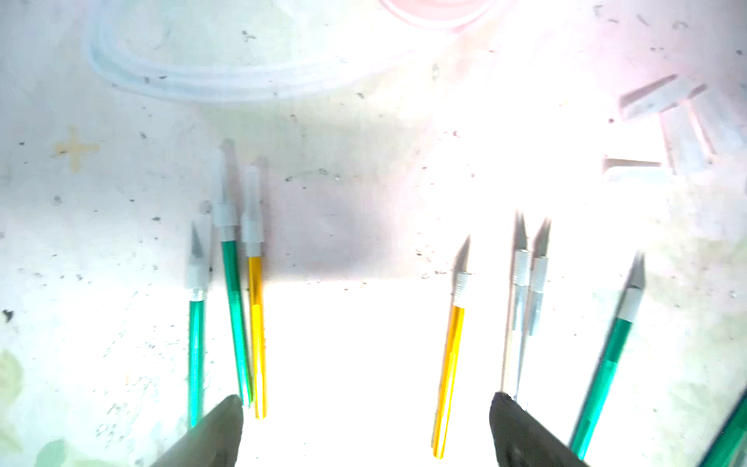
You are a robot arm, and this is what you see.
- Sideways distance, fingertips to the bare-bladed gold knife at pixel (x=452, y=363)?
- 5.5 cm to the right
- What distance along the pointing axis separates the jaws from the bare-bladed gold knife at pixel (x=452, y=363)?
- 5.5 cm
